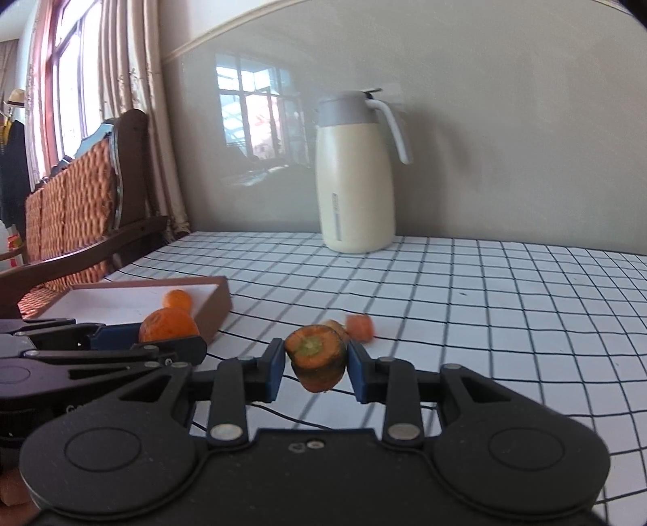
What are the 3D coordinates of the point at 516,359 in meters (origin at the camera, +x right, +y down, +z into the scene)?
(0.187, 0.078, 0.231)

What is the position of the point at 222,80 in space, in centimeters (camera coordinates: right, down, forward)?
(-24.5, -50.1, 63.0)

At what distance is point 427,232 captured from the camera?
0.580m

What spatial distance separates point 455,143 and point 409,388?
549 mm

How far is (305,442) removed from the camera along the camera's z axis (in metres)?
0.055

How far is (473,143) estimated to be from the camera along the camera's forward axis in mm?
473

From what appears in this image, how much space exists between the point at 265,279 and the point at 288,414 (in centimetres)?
27.2

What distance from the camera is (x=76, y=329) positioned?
143 mm

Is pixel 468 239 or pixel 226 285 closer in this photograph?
pixel 226 285

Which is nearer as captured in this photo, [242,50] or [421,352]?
[421,352]

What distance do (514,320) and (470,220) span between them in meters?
0.305

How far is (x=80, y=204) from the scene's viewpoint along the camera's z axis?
77.1 cm

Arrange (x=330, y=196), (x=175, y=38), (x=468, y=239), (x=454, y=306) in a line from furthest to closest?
(x=175, y=38), (x=468, y=239), (x=330, y=196), (x=454, y=306)

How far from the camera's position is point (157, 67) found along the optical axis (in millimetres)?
635

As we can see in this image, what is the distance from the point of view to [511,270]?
0.389 meters

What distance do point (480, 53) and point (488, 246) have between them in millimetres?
374

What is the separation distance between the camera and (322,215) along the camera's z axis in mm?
527

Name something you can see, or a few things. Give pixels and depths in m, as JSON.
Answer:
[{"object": "carrot stub", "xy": [316, 358], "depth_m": 0.133}, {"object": "wooden chair", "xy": [81, 211], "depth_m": 0.769}]
